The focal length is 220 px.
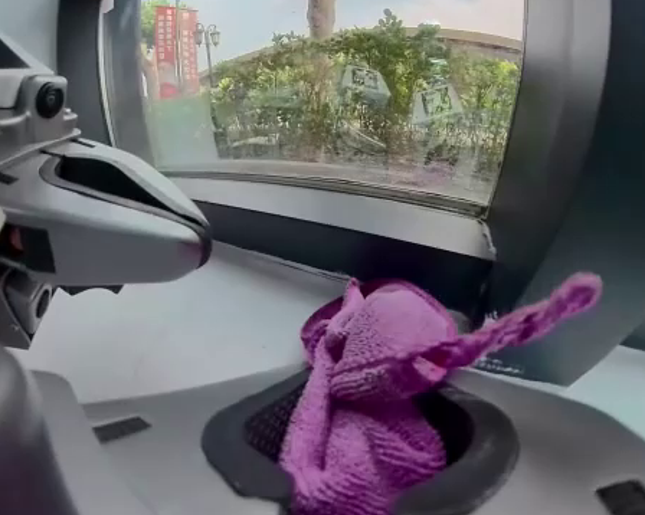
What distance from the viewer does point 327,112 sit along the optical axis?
211 millimetres

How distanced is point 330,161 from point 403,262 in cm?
15.3

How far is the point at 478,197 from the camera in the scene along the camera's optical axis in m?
0.169

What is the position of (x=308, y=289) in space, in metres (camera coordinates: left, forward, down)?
(0.012, 0.188, 0.028)

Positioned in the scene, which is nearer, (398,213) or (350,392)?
(350,392)

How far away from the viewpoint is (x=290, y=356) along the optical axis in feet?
0.463

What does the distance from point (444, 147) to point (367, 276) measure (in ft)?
0.463

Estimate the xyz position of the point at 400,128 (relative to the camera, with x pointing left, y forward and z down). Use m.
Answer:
(-0.072, 0.180, -0.126)

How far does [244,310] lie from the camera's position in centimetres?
17.7

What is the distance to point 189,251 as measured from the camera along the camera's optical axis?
84mm

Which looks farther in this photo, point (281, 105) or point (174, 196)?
point (281, 105)

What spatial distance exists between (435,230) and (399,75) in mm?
150

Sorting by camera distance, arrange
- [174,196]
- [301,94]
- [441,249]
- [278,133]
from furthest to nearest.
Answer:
[278,133] > [301,94] > [441,249] > [174,196]

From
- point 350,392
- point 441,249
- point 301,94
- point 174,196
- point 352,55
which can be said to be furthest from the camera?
point 301,94

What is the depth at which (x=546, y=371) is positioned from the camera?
0.270 feet

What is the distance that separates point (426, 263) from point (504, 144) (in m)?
0.132

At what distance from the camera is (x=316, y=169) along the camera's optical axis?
254 mm

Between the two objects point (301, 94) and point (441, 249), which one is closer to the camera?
point (441, 249)

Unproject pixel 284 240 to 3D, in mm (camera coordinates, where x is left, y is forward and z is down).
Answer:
(36, 207, -15)

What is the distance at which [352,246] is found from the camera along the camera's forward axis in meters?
0.171

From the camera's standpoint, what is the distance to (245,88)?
0.245 m

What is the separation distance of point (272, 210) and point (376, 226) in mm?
97

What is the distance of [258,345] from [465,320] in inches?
6.09
